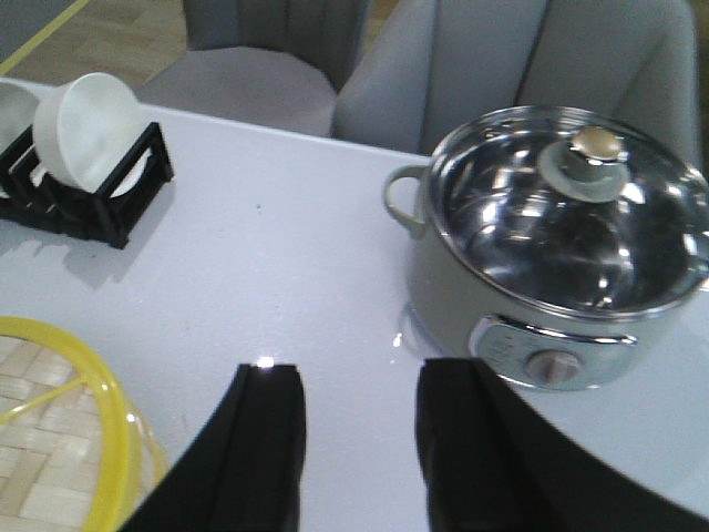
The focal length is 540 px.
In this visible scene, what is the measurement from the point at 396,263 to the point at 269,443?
20.00 inches

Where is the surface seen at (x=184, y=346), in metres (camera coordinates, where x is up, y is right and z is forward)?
(-0.088, -0.157, 0.517)

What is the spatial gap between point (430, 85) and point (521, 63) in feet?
0.417

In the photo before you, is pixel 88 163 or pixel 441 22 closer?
pixel 88 163

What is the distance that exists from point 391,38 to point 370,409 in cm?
49.8

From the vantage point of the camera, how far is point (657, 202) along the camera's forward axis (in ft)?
1.470

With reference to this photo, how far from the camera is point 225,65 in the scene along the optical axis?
129.6cm

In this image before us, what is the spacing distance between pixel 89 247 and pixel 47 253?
1.63 inches

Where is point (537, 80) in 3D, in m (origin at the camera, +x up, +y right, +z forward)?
(0.240, 0.260, 0.764)

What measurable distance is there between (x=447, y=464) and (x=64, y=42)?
265.6 centimetres

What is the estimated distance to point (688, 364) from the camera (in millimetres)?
530

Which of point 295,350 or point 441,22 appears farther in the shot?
point 441,22

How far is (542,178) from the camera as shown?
0.440 meters

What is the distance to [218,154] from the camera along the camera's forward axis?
2.246 ft

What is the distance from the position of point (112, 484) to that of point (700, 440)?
1.559 feet

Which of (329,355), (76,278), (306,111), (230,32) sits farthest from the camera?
(230,32)

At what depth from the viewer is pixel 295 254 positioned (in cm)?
59.3

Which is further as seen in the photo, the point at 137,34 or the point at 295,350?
the point at 137,34

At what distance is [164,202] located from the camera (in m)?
0.632

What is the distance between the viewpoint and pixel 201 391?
488 millimetres

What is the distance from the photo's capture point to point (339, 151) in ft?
2.292

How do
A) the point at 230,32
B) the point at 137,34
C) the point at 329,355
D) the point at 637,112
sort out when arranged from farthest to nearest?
the point at 137,34, the point at 230,32, the point at 637,112, the point at 329,355

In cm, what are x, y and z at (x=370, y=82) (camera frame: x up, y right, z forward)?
(23.0, 2.6, 73.8)
